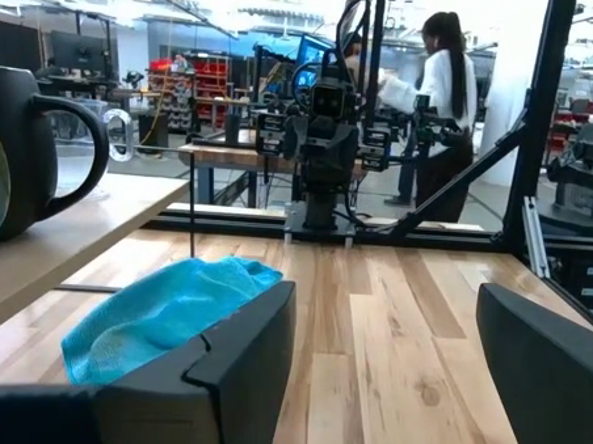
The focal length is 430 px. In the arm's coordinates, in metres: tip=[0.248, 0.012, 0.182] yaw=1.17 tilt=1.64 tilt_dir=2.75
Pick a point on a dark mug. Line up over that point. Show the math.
Dark mug: pixel (1, 88)
Where the gripper would land: below the image
Gap right in the image: about -0.219 m
Gap up in the image: about 0.153 m
Image right, in the arm's axes = (cos(yaw), sin(yaw)) = (cos(1.17), sin(1.17)) = (0.390, 0.921)
Image up, in the arm's axes = (-sin(yaw), cos(yaw)) = (-0.921, 0.390)
Move = gap right * image right + gap up * image up = -0.219 * (0.390, 0.921) + 0.153 * (-0.921, 0.390) = (-0.226, -0.142) m
New position = tip + move = (0.248, 0.012) + (-0.226, -0.142) = (0.022, -0.130) m
Distance to move = sqrt((-0.226)^2 + (-0.142)^2) = 0.267 m
Lined up already (within 0.02 m)? 0.267 >= 0.02, so no
